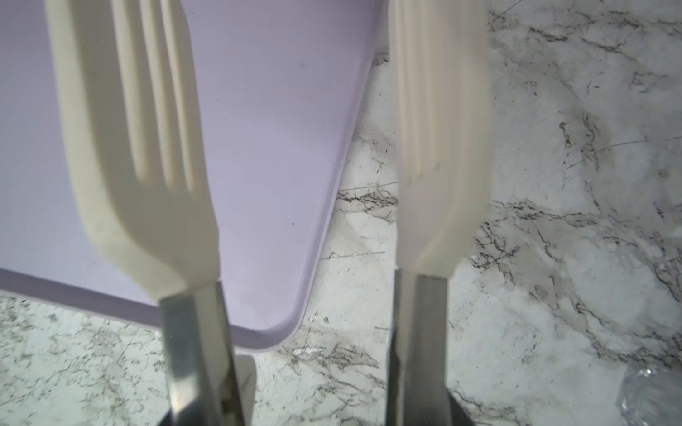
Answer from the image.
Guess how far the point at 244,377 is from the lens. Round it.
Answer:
0.09 metres
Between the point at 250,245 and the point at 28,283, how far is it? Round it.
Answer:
0.16 metres
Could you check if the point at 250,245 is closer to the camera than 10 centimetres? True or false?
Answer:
False
